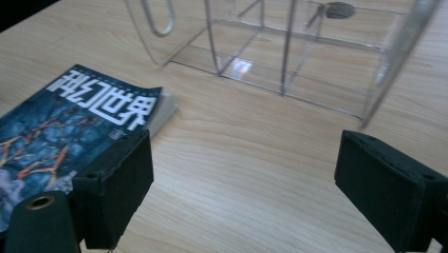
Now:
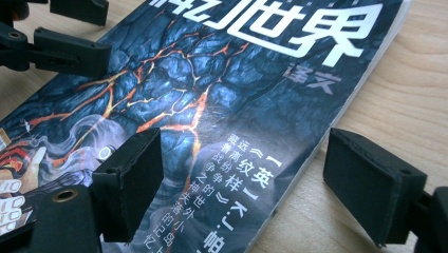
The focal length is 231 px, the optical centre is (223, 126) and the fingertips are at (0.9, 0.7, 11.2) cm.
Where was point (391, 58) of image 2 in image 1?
[170, 123]
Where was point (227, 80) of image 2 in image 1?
[80, 140]
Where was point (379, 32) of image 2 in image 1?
[153, 112]
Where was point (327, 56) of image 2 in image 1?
[131, 124]
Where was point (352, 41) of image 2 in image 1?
[144, 116]
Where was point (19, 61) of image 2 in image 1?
out of view
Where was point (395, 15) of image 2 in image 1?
[160, 104]
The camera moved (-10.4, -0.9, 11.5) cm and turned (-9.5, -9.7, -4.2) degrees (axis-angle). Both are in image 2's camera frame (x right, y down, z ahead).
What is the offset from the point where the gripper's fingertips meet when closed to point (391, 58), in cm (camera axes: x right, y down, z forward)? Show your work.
In image 1: (170, 123)
Lens distortion: small
With the camera's turn undone = (170, 123) rotated by (9.5, 9.7, 4.2) degrees = (211, 82)
Disparity in x = 211 - 391 = -180 px
Pixels from centre = 211 - 223 = -12 px
Depth = (focal length * move right - pixels from centre * move ahead) / disparity = (231 * (-10.4) - (-12) * 11.5) / (-180) = (-2402.4 - (-138)) / (-180) = -2264.4 / (-180) = 12.6 cm
Right of the camera ≈ 9.3 cm
Down from the camera ≈ -3.8 cm
Offset = (right, down, depth) - fingertips = (9.3, -3.8, 12.6) - (0.9, 0.7, 11.2) = (8.4, -4.5, 1.4) cm
Between the fingers? no
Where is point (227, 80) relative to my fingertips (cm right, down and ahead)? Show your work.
In image 1: (80, 140)
Lens distortion: small
With the camera's turn undone = (80, 140) rotated by (9.5, 9.7, 4.2) degrees = (129, 94)
Disparity in x = 129 - 227 = -98 px
Pixels from centre = 129 - 223 = -94 px
Depth = (focal length * move right - pixels from centre * move ahead) / disparity = (231 * (-10.4) - (-94) * 11.5) / (-98) = (-2402.4 - (-1081)) / (-98) = -1321.4 / (-98) = 13.5 cm
Right of the camera = (x - centre x) * depth / focal length = (227 - 223) * 13.5 / 231 = 0.2 cm
Down from the camera = (y - centre y) * depth / focal length = (80 - 126) * 13.5 / 231 = -2.7 cm
Offset = (right, down, depth) - fingertips = (0.2, -2.7, 13.5) - (0.9, 0.7, 11.2) = (-0.7, -3.4, 2.3) cm
Between the fingers? no
